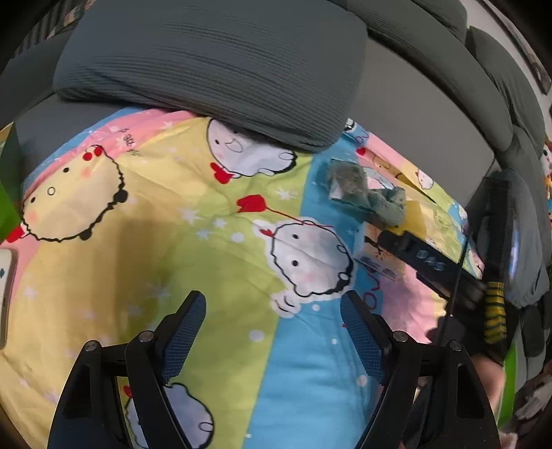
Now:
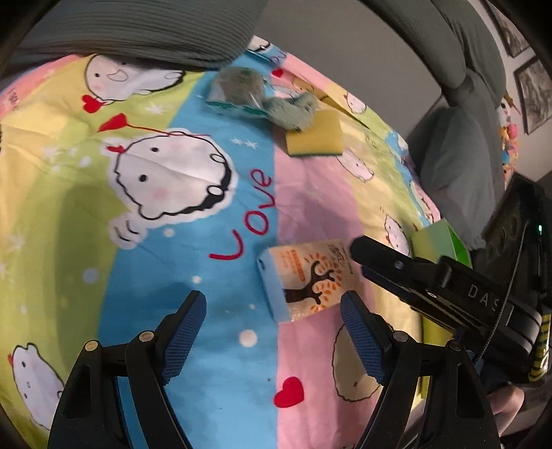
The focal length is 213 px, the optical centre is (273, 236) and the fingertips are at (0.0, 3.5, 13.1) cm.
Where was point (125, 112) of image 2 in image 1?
[261, 194]
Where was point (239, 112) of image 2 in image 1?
[353, 207]
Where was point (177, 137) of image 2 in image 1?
[309, 226]
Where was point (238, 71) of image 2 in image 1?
[350, 168]
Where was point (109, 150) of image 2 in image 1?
[262, 233]
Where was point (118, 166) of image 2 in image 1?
[274, 250]
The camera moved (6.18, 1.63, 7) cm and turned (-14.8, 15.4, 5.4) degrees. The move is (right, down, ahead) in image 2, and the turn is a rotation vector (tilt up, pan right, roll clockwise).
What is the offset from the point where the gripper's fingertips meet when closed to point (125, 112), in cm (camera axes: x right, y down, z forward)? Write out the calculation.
Same point in image 1: (261, 194)
Lens distortion: too large to triangulate
Estimated depth: about 14.9 cm
Right of the camera: about -14.9 cm
Down from the camera: about -12.5 cm
Offset = (right, down, depth) - fingertips = (-14.9, -12.5, 14.9) - (0.0, 3.5, 13.1) = (-14.9, -16.0, 1.8) cm
Is that point where the fingertips would close? no
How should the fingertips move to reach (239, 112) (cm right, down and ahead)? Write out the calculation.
Same point in image 1: (353, 207)
Lens distortion: too large to triangulate
Estimated depth: about 19.6 cm
Right of the camera: about -3.5 cm
Down from the camera: about -13.1 cm
Offset = (right, down, depth) - fingertips = (-3.5, -13.1, 19.6) - (0.0, 3.5, 13.1) = (-3.5, -16.6, 6.5) cm
Is that point where the fingertips would close? no
